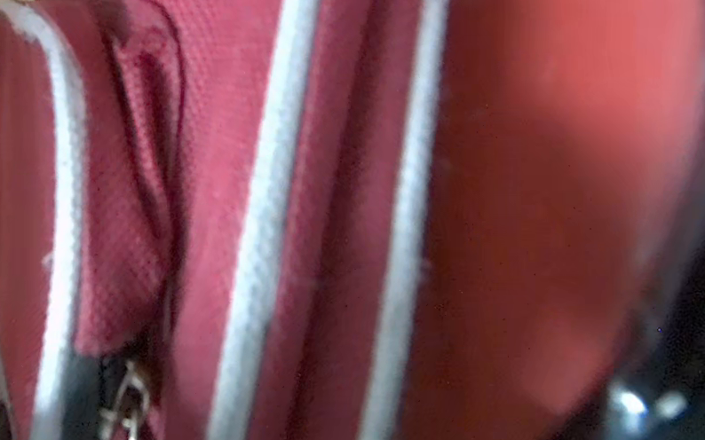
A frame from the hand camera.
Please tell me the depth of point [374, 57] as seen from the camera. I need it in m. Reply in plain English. Point [374, 57] lies at roughly 0.066 metres from the camera.
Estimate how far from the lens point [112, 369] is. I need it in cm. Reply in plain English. In camera coordinates, point [112, 369] has a depth of 7.4 centimetres.
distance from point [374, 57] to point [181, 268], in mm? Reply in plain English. Straight-line distance, point [374, 57] to point [181, 268]: 32 millimetres.
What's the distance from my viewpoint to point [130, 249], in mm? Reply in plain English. In camera coordinates, point [130, 249] has a depth of 69 millimetres.
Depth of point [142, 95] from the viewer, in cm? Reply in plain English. Along the camera's viewing axis, point [142, 95] is 7.0 centimetres out.
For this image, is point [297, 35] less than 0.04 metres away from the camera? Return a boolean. false
